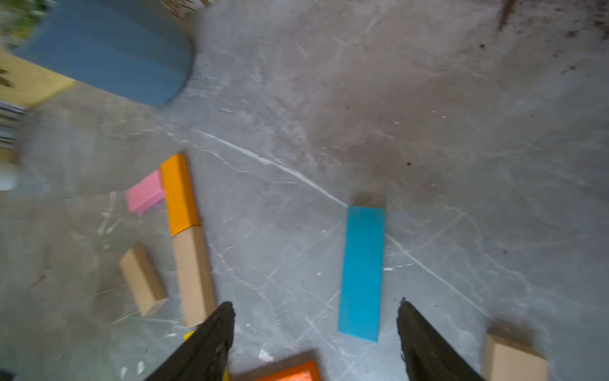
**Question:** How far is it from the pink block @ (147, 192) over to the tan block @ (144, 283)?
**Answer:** around 102 mm

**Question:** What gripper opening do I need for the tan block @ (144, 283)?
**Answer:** around 37 mm

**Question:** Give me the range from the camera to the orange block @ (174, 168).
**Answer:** around 255 mm

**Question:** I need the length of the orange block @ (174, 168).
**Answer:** around 88 mm

